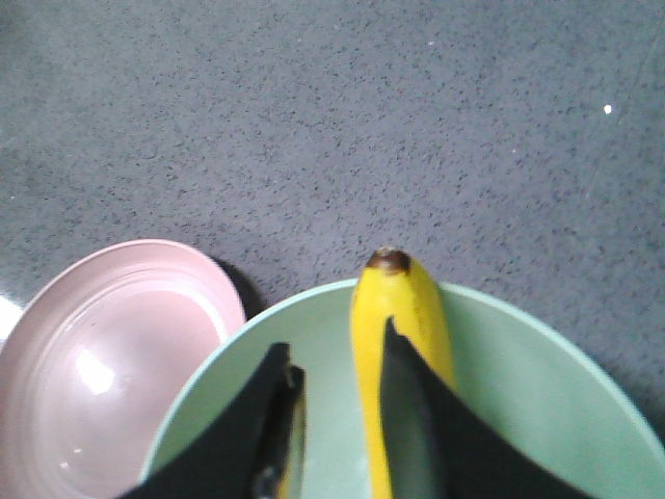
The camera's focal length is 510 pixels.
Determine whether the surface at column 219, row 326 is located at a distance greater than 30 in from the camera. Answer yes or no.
No.
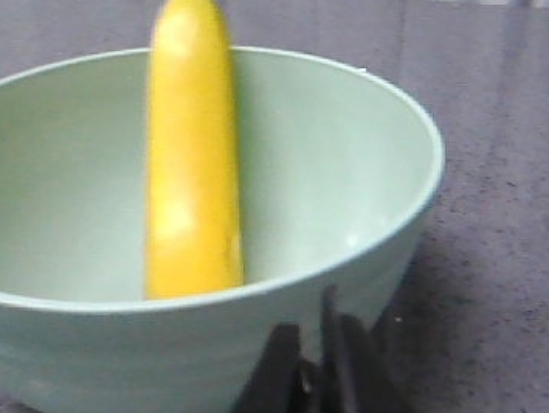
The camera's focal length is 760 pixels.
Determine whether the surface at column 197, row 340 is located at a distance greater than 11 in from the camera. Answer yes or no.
No.
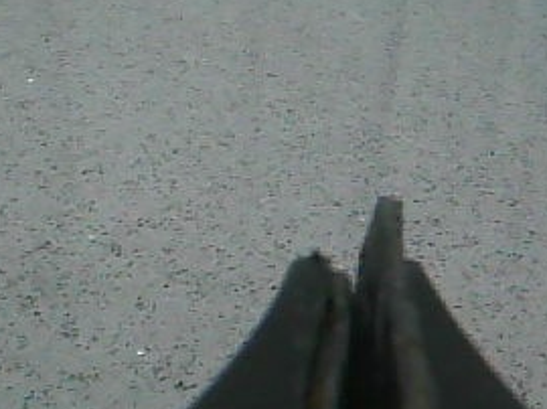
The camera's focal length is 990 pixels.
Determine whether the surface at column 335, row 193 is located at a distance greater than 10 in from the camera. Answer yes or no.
Yes.
